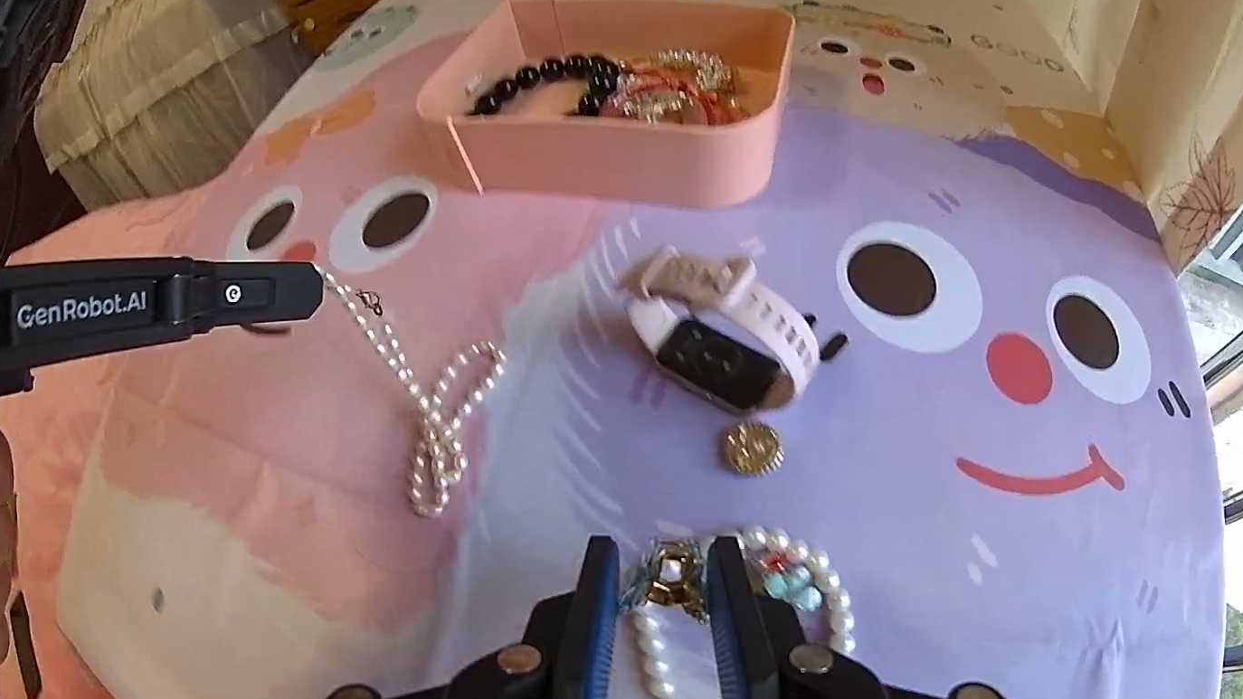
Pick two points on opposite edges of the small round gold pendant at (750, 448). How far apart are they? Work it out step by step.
Physical span ≈ 2.1 cm
Endpoints: (720, 455), (780, 442)
Span in the image = √((780 − 720)² + (455 − 442)²) = 61 px
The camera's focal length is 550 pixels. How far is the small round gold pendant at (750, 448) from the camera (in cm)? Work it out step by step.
Depth = focal length × physical span ÷ span in the image = 550 × 2.1 ÷ 61 = 18.9 cm
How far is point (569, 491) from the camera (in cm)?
19.3
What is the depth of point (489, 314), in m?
0.227
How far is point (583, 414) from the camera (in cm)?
20.5
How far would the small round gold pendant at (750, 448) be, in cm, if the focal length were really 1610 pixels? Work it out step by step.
Depth = focal length × physical span ÷ span in the image = 1610 × 2.1 ÷ 61 = 55.4 cm
